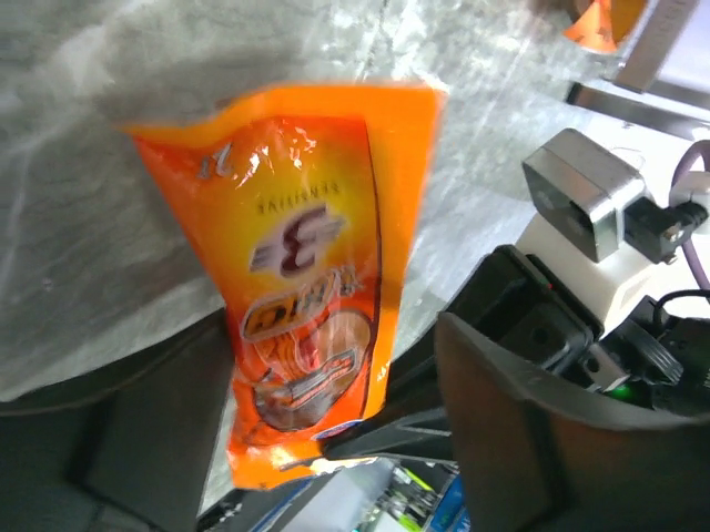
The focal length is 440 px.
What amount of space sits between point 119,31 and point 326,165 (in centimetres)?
5.8

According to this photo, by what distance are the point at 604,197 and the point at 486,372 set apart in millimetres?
95

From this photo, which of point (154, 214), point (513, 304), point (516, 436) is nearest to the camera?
point (516, 436)

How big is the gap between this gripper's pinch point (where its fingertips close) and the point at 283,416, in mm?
43

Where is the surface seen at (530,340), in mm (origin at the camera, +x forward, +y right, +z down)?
(176, 72, 29)

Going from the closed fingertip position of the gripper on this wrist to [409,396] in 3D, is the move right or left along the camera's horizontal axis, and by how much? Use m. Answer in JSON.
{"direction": "right", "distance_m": 0.032}

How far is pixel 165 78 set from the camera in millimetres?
116

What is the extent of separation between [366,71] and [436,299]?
0.309m

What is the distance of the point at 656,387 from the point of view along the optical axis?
213 millimetres

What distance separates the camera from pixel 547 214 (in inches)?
7.26

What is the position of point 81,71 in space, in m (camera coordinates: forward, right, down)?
(0.100, -0.063, -0.046)

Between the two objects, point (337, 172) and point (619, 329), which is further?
point (619, 329)

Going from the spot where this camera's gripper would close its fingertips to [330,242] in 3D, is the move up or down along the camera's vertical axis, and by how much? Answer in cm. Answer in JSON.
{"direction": "up", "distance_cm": 2.5}

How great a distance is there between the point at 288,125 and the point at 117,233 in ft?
0.208

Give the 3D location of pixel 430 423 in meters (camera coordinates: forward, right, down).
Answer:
(0.201, 0.036, 0.072)

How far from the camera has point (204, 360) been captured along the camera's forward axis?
11.8 centimetres

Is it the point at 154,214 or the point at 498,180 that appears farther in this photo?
the point at 498,180

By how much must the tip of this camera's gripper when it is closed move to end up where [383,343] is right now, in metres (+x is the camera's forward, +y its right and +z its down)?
(0.015, 0.017, 0.010)

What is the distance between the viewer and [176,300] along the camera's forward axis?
0.161m

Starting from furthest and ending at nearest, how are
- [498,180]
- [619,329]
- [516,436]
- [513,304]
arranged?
[498,180] > [619,329] > [513,304] > [516,436]

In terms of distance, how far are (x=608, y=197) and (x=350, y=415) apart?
0.128m

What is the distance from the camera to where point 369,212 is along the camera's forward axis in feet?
0.416

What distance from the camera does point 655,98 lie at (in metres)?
0.641

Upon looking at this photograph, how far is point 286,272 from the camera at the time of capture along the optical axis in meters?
0.124

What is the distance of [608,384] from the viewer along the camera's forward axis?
0.559 ft

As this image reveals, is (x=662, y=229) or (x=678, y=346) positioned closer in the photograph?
(x=662, y=229)

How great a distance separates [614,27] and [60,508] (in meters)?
0.457
